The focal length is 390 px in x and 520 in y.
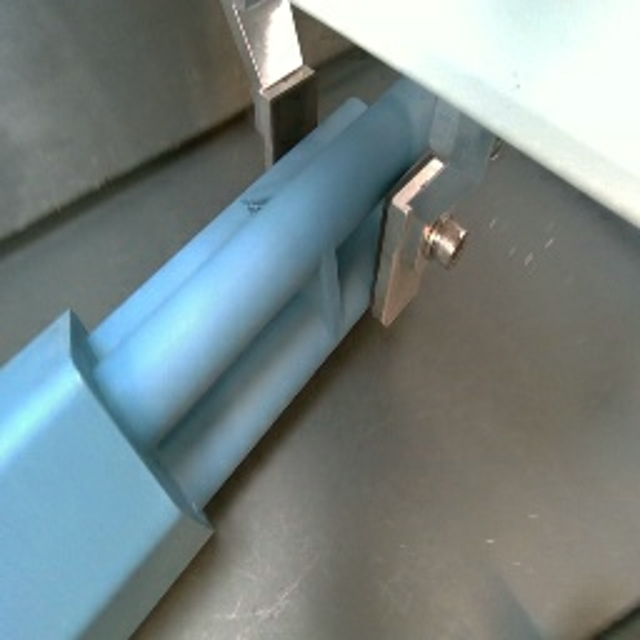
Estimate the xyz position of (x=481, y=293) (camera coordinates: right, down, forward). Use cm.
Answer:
(6.9, -0.9, 16.0)

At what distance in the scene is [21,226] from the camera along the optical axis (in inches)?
6.67

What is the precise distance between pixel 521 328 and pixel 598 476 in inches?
1.80

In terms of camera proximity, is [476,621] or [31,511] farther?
[476,621]

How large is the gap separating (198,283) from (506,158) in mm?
166

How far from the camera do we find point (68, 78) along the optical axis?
0.169 metres

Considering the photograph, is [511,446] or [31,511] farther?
[511,446]

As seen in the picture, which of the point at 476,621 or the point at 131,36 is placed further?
the point at 131,36

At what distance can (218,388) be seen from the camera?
11.7 cm

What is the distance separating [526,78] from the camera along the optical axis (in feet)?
0.202

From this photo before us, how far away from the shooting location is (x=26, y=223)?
170 mm

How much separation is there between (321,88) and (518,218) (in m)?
0.116

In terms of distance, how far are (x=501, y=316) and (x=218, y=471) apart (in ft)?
0.380

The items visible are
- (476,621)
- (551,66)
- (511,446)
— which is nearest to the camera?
(551,66)

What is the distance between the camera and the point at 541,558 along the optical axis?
119 millimetres

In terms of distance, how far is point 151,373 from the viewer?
0.301 feet

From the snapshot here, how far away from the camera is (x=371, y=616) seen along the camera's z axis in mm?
114

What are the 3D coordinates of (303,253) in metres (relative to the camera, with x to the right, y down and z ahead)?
(-0.002, -0.014, 0.107)

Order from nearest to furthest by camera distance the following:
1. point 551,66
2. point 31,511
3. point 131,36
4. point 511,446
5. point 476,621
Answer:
1. point 551,66
2. point 31,511
3. point 476,621
4. point 511,446
5. point 131,36

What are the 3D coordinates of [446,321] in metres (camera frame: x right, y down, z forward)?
(0.053, 0.000, 0.155)

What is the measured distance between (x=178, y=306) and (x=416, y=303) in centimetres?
9.8

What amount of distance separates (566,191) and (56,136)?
23.3 centimetres

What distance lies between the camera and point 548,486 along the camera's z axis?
0.420ft
